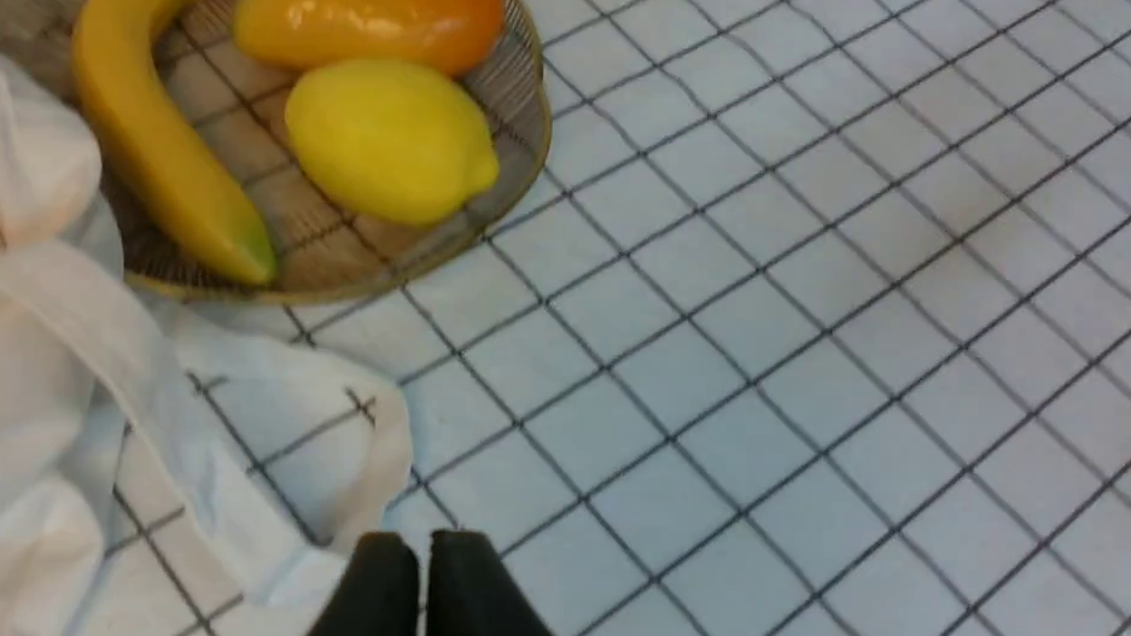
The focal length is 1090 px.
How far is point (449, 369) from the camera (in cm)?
44.2
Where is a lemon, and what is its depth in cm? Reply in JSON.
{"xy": [384, 124], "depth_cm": 42.5}
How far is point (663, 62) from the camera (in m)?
0.56
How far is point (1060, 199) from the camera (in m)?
0.54
